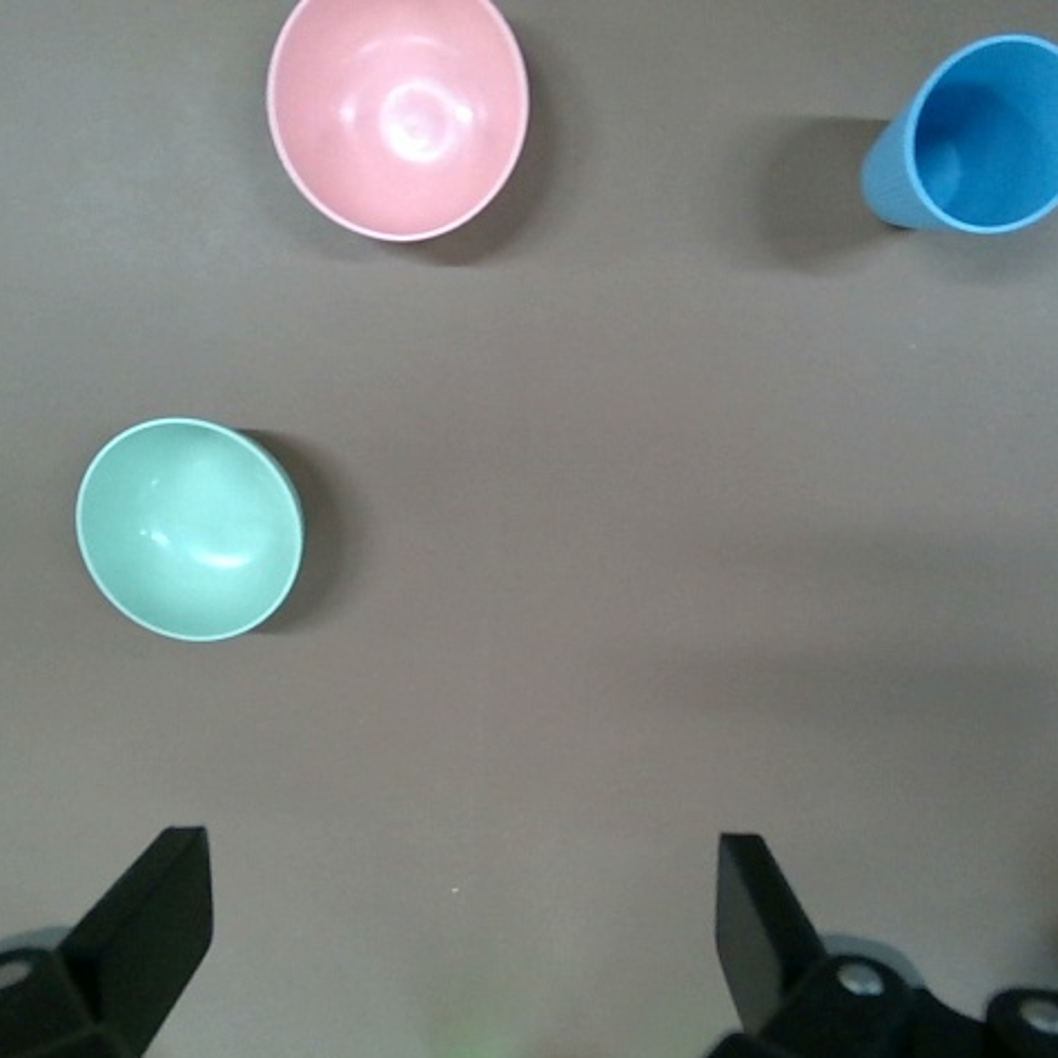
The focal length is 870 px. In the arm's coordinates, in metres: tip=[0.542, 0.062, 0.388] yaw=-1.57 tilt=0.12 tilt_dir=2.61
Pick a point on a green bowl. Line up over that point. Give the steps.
Green bowl: at (190, 513)
Spot straight below the gripper: (542, 500)
Gap right in the picture ≈ -0.226 m
Gap up in the picture ≈ -0.008 m
Picture right, in the arm's axes = (cos(yaw), sin(yaw)) = (cos(-1.57), sin(-1.57)) = (0.001, -1.000)
Picture up, in the arm's axes = (-sin(yaw), cos(yaw)) = (1.000, 0.001)
Move = gap right × picture right + gap up × picture up = -0.226 × (0.001, -1.000) + (-0.008) × (1.000, 0.001) = (-0.008, 0.226) m
Goal = tip + move = (0.542, 0.062) + (-0.008, 0.226) = (0.534, 0.288) m
Distance to move = √((-0.008)² + 0.226²) = 0.226 m
Lined up to begin with (within 0.02 m)? 0.226 ≥ 0.02, so no
